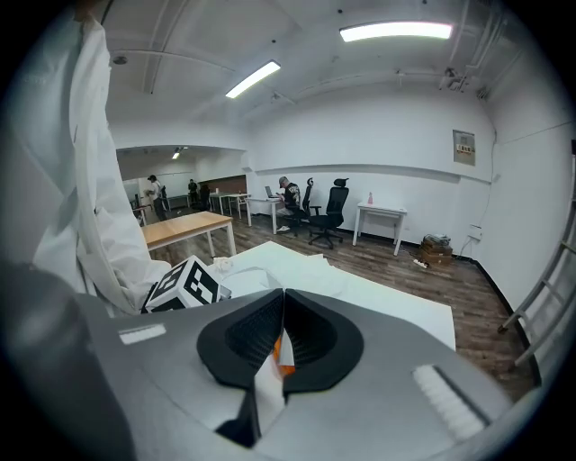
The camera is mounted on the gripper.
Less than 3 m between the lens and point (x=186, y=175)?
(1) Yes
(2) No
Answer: 2
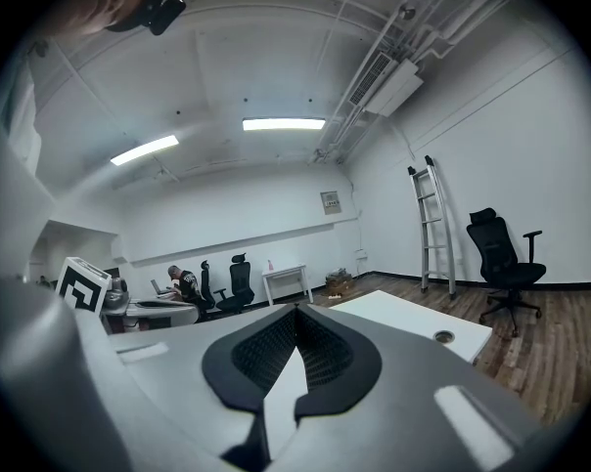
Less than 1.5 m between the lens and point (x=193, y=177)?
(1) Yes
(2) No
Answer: 2
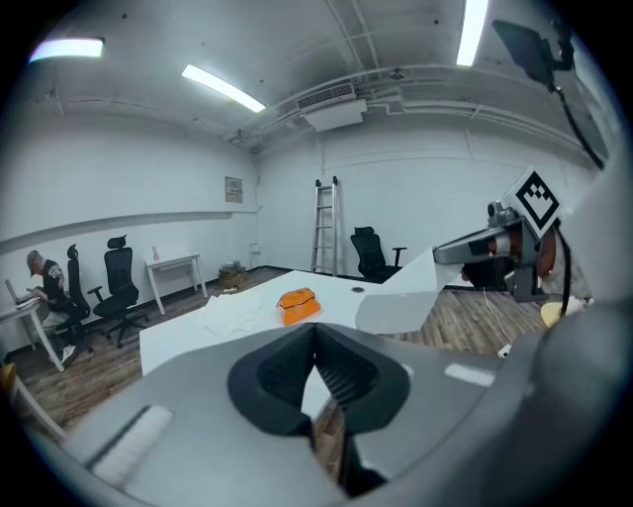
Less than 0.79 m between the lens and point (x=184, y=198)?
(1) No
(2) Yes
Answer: 1
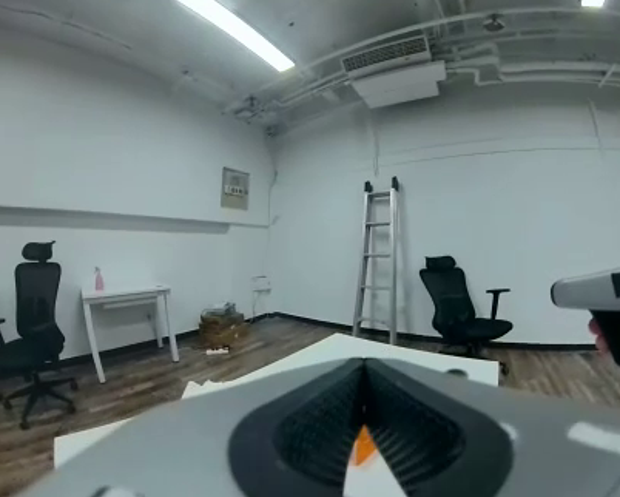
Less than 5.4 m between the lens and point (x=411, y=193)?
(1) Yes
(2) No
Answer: 1
